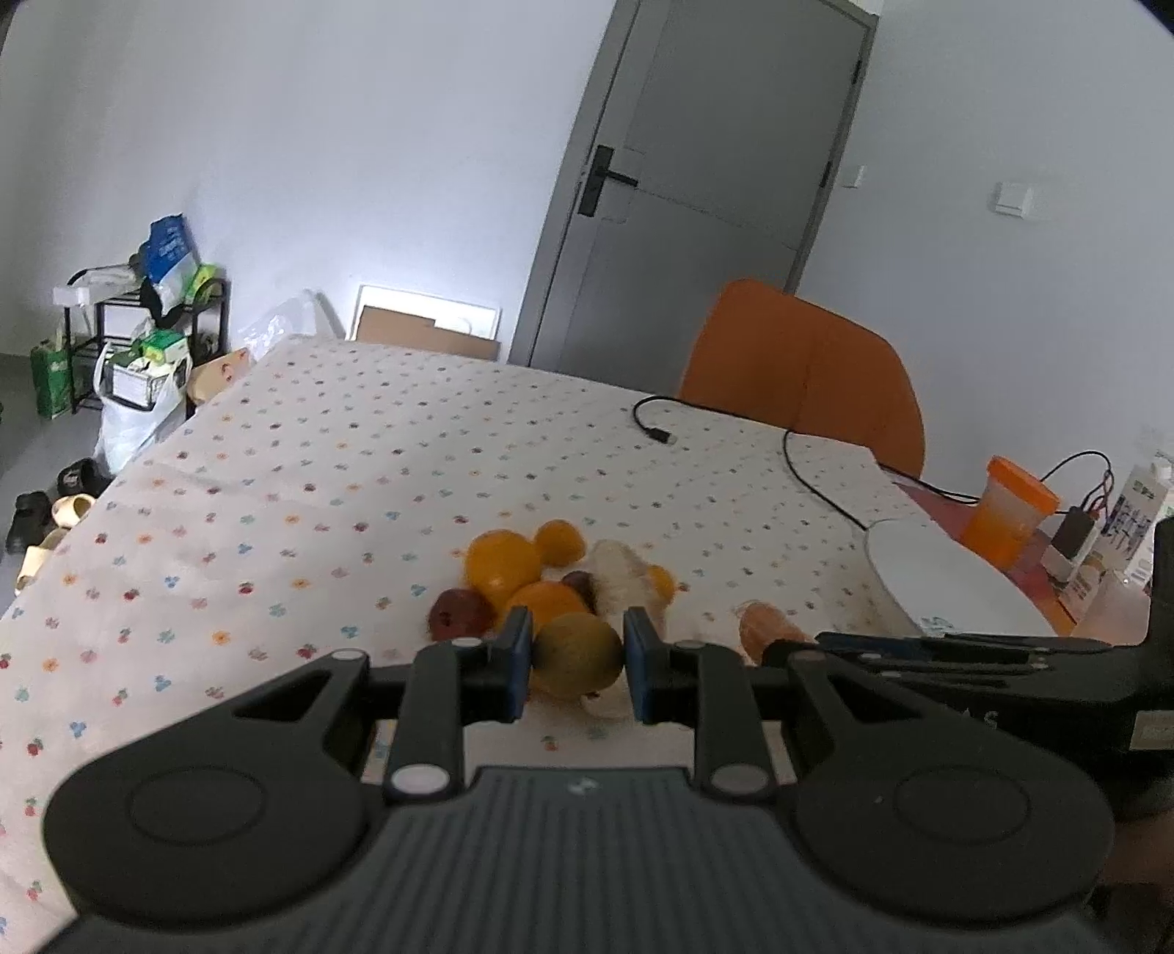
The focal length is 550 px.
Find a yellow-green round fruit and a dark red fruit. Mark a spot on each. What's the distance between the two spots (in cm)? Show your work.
Yellow-green round fruit: at (577, 654), depth ~ 12.8 cm
Dark red fruit: at (459, 615), depth ~ 21.2 cm
Gap across the image ~ 4.9 cm
Depth gap = 21.2 - 12.8 = 8.4 cm
Distance = sqrt(gap across the image**2 + depth gap**2) = sqrt(4.9**2 + 8.4**2) = 9.7 cm
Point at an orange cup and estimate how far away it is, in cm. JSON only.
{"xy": [1015, 509], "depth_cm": 45.7}
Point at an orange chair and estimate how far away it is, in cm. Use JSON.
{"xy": [803, 366], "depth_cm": 82.3}
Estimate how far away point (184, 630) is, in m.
0.173
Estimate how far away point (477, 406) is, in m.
0.440
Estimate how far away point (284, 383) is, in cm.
38.0
